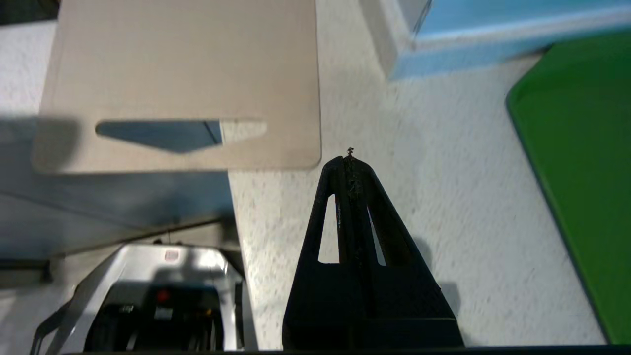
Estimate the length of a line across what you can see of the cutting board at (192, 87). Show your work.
True size ≈ 25.2 cm
Edges: (44, 87), (318, 87)
Size in the image = 318 - 44 = 274 px
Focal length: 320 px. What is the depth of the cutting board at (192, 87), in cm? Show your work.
Depth = focal length * true size / size in the image = 320 * 25.2 / 274 = 29.4 cm
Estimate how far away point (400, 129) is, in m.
0.31
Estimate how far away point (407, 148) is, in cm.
30.5
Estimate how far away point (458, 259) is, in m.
0.28
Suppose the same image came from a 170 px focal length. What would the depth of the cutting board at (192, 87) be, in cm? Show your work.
Depth = focal length * true size / size in the image = 170 * 25.2 / 274 = 15.6 cm
